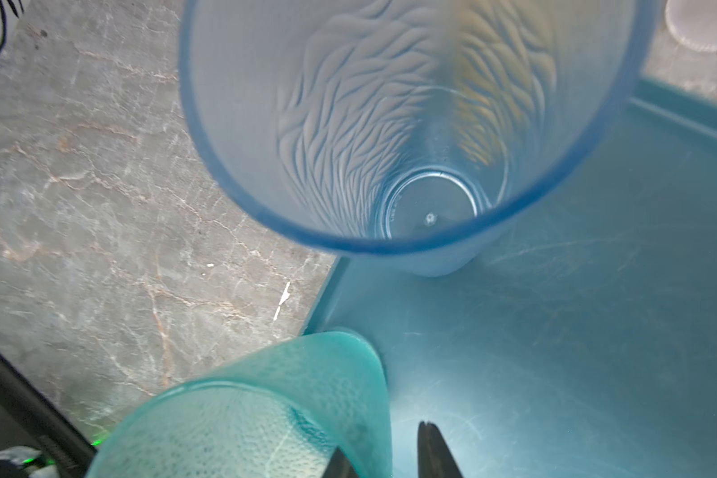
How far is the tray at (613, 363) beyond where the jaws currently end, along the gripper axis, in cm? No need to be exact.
The tray at (613, 363): 6 cm.
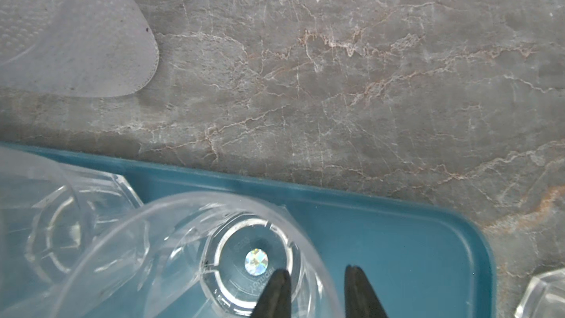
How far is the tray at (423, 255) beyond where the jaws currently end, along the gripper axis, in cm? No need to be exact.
The tray at (423, 255): 5 cm.
